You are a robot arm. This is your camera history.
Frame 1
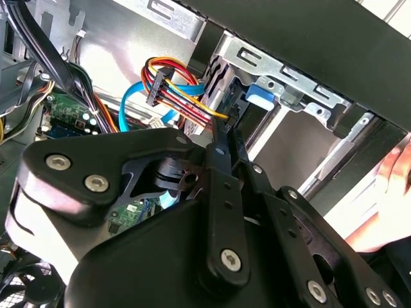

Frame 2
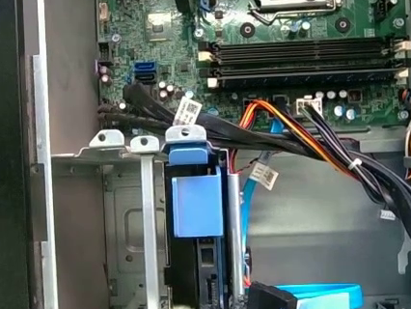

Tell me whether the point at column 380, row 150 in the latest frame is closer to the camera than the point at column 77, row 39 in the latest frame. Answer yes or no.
No.
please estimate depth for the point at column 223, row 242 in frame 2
0.171 metres, roughly.
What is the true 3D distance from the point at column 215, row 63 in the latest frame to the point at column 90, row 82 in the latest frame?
I'd say 0.095 metres.
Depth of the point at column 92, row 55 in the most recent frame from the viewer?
Close to 0.295 metres.
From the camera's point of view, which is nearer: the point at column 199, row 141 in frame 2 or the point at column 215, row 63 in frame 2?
The point at column 199, row 141 in frame 2 is the nearer one.
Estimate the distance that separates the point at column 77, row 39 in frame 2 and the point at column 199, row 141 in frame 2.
Somewhere around 0.148 metres.
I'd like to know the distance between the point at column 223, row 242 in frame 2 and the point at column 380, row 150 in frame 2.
I get 0.198 metres.
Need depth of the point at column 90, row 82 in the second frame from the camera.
It's 0.287 metres away.
